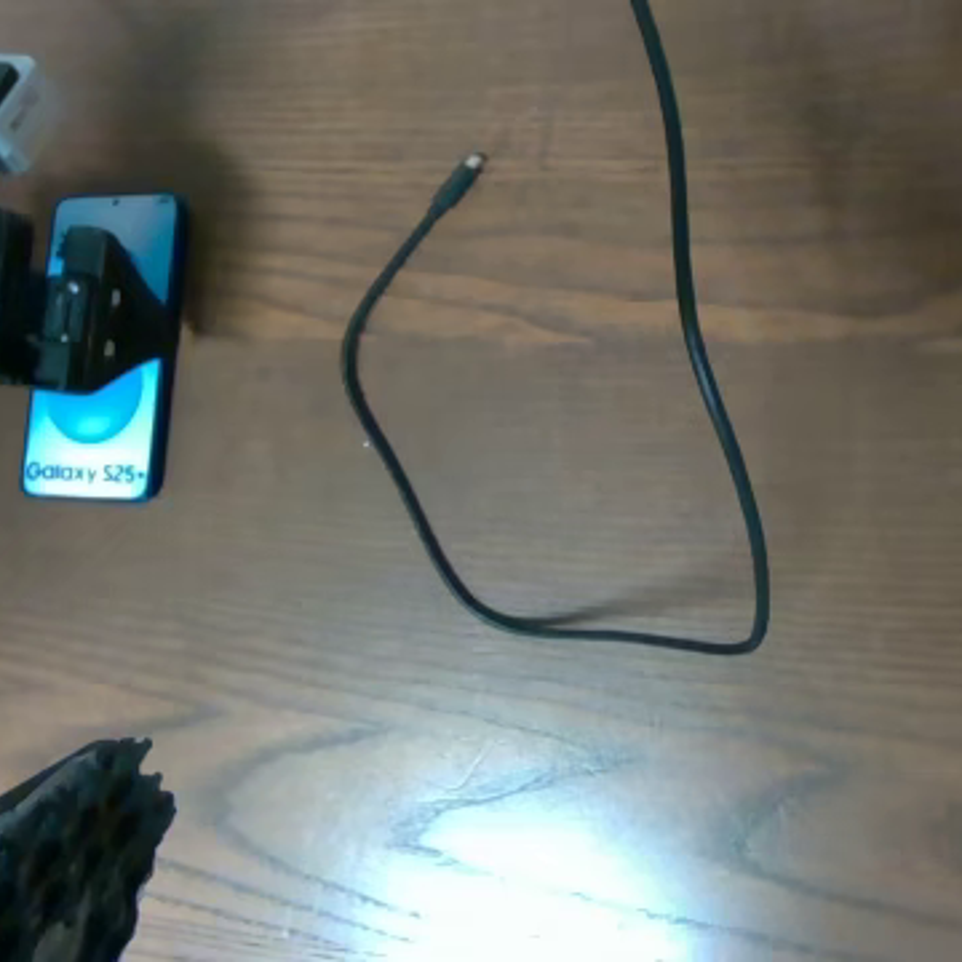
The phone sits 422 millimeters from the camera.
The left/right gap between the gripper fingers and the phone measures 223 millimeters left.
